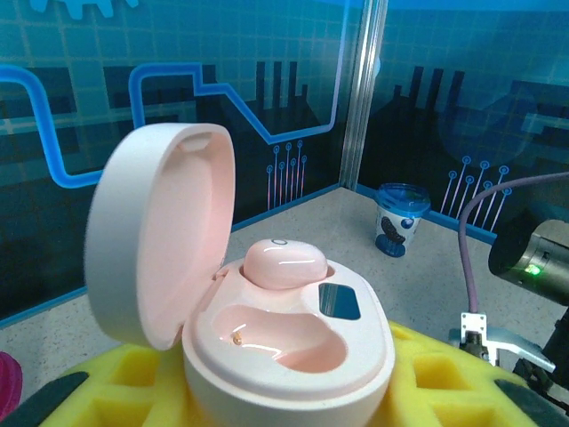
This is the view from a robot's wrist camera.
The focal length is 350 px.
> Compute the depth of the spot at pixel (356,116) in camera coordinates. (Unit: inches) Round it.
34
> Need the camera-distance difference: the spot at pixel (290,132) minus the spot at pixel (102,85). (Unit: inches) Round it.
11
> Could you tell me how far apart the spot at pixel (80,149) and the spot at pixel (389,108) really are, in inches? Round it.
26
> Please report the distance between the lens and the spot at pixel (80,149). (Unit: inches) Round it.
18
> How far away does the spot at pixel (389,108) sit from the point where this was shot, in inches? Round it.
32
